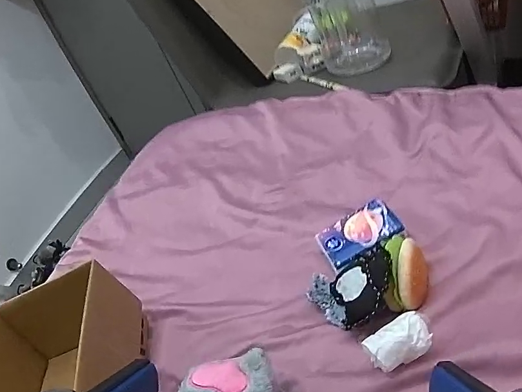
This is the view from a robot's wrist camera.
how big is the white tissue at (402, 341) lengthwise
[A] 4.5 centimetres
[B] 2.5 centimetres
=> [A]
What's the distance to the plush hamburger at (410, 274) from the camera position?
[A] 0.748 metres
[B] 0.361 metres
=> [B]
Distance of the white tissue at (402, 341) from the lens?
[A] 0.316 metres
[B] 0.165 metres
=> [A]
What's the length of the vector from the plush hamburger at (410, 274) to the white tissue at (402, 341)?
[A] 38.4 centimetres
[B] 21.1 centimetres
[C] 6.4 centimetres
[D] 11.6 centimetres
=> [C]
